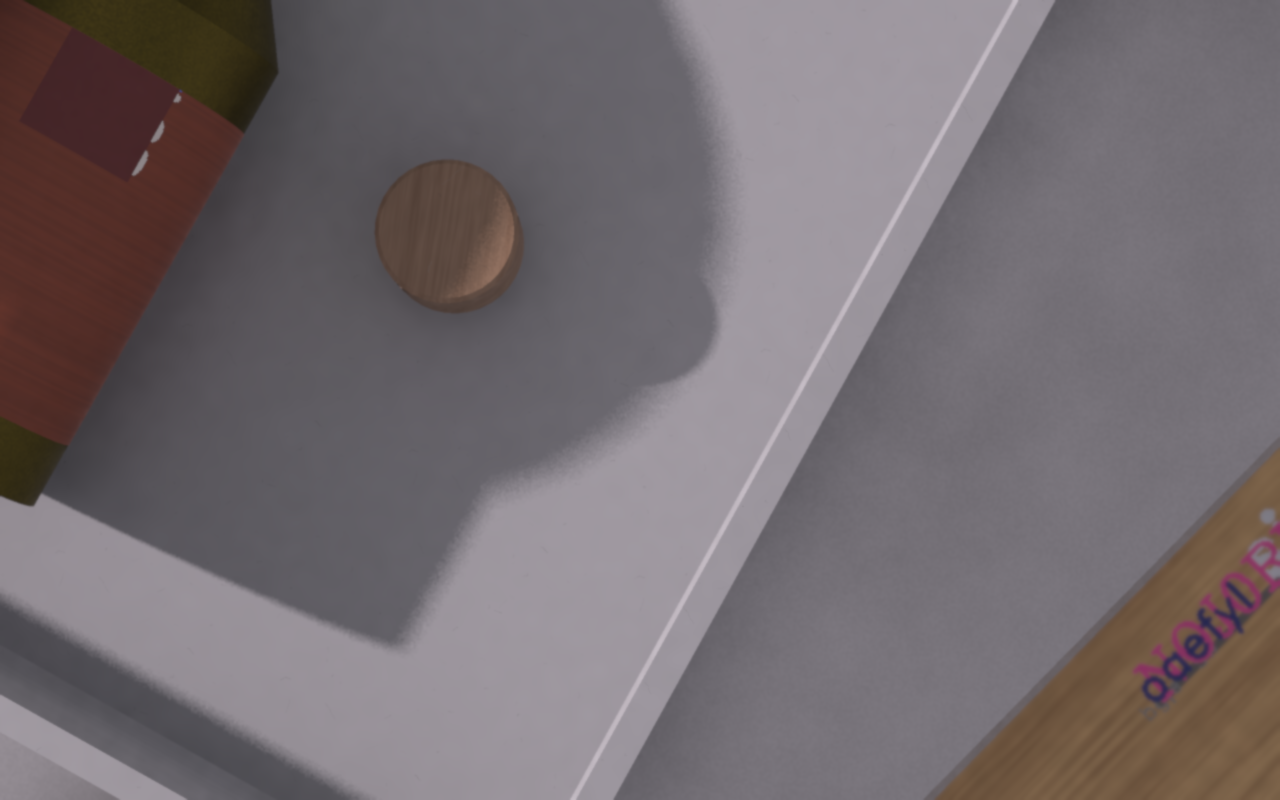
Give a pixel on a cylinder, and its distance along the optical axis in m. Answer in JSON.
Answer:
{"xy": [449, 236], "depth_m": 0.686}

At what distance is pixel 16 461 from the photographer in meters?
0.663

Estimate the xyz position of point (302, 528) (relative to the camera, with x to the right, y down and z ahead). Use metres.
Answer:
(-0.075, 0.029, 0.713)

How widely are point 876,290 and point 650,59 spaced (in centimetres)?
10.3

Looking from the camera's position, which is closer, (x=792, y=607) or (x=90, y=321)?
(x=90, y=321)

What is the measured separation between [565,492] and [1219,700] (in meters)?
0.876

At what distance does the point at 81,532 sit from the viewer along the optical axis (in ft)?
2.341

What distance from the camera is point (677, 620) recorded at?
64.0cm

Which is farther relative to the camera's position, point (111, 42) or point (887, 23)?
point (887, 23)

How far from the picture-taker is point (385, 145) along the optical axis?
2.355 feet

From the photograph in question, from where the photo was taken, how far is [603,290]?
0.716m

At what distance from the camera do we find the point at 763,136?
28.25 inches

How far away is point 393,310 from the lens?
28.19 inches

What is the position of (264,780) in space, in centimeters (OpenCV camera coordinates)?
(-8.3, 8.5, 71.1)

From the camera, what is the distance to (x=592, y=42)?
719 mm

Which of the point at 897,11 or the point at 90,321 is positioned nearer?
the point at 90,321

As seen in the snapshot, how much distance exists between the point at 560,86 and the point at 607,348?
60 millimetres

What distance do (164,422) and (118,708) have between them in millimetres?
64
